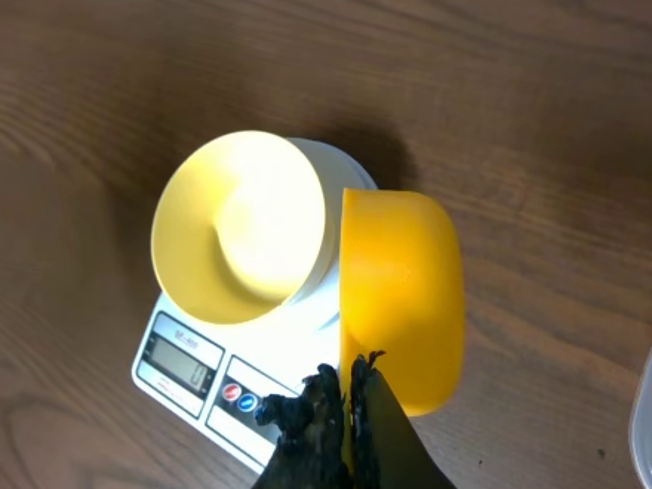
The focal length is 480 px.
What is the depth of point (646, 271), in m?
0.28
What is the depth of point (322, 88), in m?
0.39
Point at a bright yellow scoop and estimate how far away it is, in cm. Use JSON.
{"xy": [400, 257], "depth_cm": 11.4}
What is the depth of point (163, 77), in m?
0.45
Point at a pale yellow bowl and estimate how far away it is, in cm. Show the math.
Location: (242, 248)
Opposite edges: (216, 139), (260, 316)
Size in pixels = √((260 − 216)² + (316 − 139)²) = 182 px
Real size ≈ 11.4 cm
Depth = focal length × real size ÷ size in pixels = 480 × 11.4 ÷ 182 = 30.1 cm
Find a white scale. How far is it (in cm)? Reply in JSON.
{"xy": [206, 366], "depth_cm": 34.3}
